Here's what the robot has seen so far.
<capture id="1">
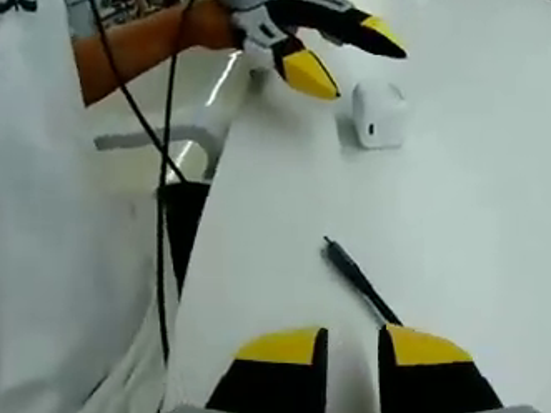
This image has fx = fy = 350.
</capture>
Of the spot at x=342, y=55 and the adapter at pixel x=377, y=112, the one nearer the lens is the adapter at pixel x=377, y=112.
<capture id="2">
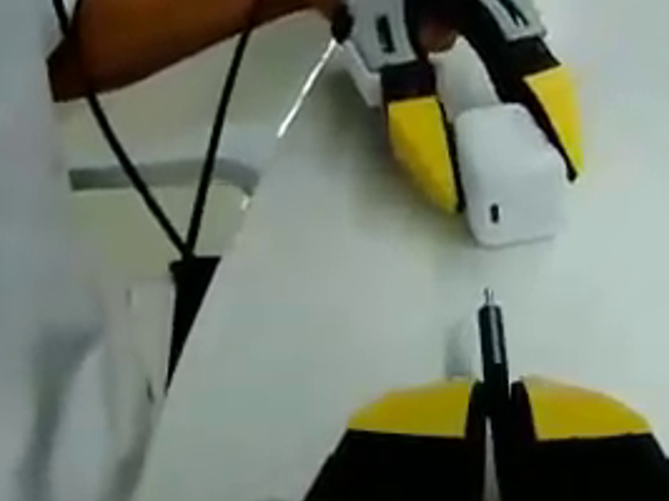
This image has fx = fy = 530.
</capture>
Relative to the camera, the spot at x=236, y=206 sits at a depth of 17.0 inches.
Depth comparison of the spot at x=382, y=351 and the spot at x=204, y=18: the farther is the spot at x=204, y=18.
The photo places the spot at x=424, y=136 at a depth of 7.9 inches.
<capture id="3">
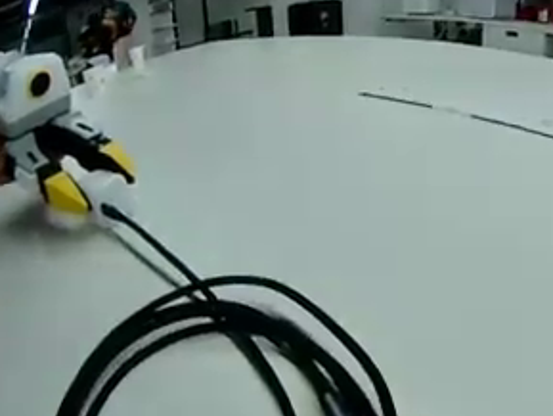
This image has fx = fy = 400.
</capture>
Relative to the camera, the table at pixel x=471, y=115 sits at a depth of 16.3 inches.
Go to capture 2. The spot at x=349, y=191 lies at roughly 9.4 inches from the camera.
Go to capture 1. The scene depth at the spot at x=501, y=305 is 5.5 inches.
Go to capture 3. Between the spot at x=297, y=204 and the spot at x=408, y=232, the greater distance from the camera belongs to the spot at x=297, y=204.
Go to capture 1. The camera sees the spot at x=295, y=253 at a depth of 7.2 inches.
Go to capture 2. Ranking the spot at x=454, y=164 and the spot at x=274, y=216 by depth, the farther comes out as the spot at x=274, y=216.
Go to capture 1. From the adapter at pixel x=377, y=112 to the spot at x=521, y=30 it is 23.1 inches.
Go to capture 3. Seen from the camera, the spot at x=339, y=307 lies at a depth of 7.5 inches.
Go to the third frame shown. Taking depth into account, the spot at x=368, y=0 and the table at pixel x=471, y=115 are 111.0 inches apart.
